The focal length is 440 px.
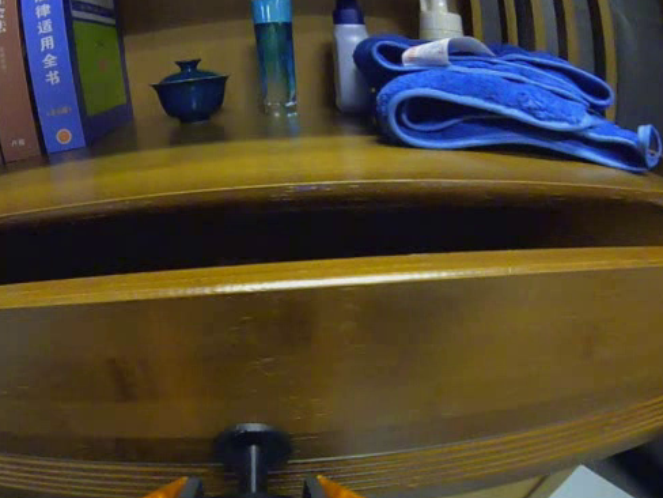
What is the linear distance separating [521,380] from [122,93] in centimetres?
47.9

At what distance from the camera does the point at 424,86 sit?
0.228 meters

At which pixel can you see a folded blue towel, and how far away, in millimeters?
(504, 102), 224 millimeters

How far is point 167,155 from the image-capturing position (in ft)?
0.798

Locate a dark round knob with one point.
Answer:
[252, 480]

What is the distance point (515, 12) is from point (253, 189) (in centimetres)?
39.1

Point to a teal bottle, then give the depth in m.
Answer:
[273, 52], 0.380 m

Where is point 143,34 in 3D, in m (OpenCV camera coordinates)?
(-0.198, -0.292, 0.423)

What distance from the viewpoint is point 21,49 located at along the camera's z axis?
26.5 centimetres

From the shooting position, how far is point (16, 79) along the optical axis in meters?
0.277

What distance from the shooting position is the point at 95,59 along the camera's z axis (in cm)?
34.2

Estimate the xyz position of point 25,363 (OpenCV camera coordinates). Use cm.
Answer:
(-9.3, 3.8, 10.8)

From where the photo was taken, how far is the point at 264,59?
385mm

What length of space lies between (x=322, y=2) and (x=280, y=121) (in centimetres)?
22.6

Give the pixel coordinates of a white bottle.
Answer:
(347, 40)

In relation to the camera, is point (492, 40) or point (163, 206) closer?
point (163, 206)

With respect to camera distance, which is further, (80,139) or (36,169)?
(80,139)

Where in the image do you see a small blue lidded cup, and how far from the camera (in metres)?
[190,90], 0.359 metres

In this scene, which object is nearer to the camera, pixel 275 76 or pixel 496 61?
pixel 496 61

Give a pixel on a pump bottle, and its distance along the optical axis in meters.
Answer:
(434,7), 0.383 meters

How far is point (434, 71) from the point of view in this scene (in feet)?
0.761

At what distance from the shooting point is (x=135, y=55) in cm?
43.3

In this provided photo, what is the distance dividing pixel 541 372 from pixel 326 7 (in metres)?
0.483
